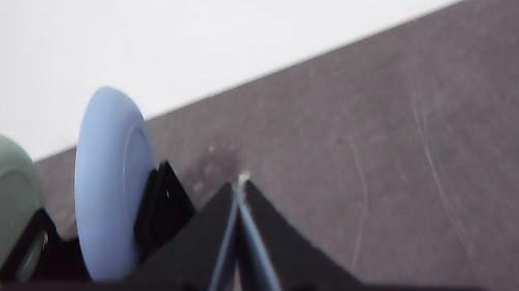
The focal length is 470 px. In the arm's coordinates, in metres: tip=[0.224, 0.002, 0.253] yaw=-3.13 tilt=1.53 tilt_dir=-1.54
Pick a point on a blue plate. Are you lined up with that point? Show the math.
Blue plate: pixel (114, 166)
Going straight down, the gripper lands: below the image
Gap right in the image ≈ -0.147 m
Gap up in the image ≈ 0.235 m
Image right, in the arm's axes = (cos(yaw), sin(yaw)) = (cos(-3.13), sin(-3.13)) = (-1.000, -0.012)
Image up, in the arm's axes = (-sin(yaw), cos(yaw)) = (0.012, -1.000)
Move = gap right · image right + gap up · image up = -0.147 · (-1.000, -0.012) + 0.235 · (0.012, -1.000) = (0.150, -0.233) m
Target = tip + move = (0.224, 0.002) + (0.150, -0.233) = (0.374, -0.231) m
Length of the move = √(0.150² + (-0.233)²) = 0.277 m
Lined up (within 0.02 m)? 0.277 ≥ 0.02, so no
